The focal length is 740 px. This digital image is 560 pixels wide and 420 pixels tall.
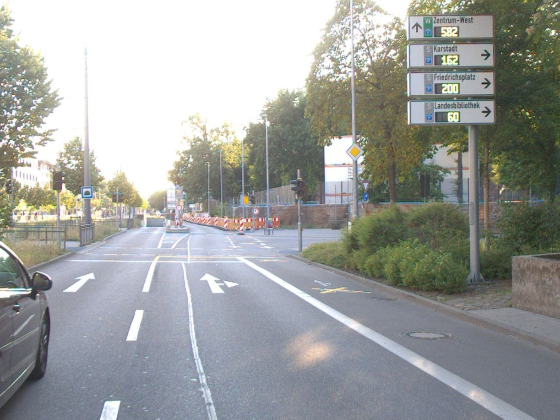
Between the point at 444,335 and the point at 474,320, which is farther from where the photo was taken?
the point at 474,320

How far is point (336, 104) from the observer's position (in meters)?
25.5

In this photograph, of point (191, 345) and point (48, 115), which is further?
point (48, 115)

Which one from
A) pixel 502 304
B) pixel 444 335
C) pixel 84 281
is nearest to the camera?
pixel 444 335

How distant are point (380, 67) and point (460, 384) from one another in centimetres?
2145

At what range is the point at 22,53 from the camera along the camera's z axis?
21637mm

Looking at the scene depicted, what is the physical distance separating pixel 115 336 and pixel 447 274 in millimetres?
7112

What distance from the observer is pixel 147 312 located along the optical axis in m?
11.6

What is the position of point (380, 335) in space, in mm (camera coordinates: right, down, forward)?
(1324, 1575, 9733)

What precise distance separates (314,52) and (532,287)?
1668cm

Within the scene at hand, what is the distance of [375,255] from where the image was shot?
17897 mm

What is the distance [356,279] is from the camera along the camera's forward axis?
60.6 ft

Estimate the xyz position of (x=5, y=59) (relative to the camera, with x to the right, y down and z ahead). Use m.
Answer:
(-7.91, -4.12, 21.26)

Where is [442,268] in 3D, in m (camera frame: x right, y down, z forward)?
(3.12, 1.07, 14.20)

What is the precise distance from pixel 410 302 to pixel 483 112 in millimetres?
4245

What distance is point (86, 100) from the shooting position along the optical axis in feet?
129

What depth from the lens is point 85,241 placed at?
35.8m

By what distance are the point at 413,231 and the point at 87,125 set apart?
77.1 feet

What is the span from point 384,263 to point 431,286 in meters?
2.86

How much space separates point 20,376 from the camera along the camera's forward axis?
5.71 metres

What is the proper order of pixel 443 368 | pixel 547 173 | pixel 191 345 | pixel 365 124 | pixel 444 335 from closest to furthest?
pixel 443 368 → pixel 191 345 → pixel 444 335 → pixel 365 124 → pixel 547 173

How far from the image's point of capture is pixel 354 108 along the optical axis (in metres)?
24.9

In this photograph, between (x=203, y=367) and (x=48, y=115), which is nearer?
(x=203, y=367)
